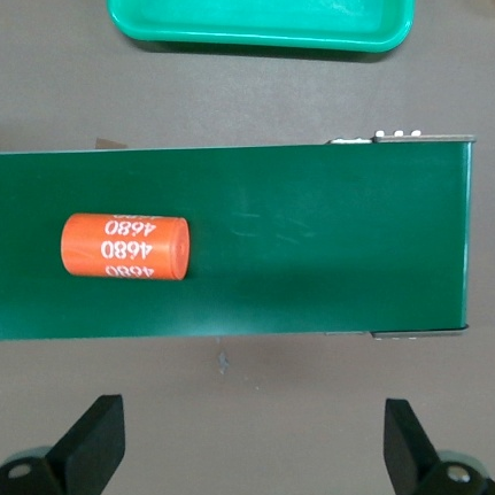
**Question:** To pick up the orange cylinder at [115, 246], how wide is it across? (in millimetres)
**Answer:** Roughly 44 mm.

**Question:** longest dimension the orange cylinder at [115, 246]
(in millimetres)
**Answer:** Best guess, 89 mm.

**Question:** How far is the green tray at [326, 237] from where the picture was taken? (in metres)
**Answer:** Roughly 0.347 m from the viewpoint.

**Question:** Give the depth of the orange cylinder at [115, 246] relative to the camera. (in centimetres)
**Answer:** It's 31.4 cm away.

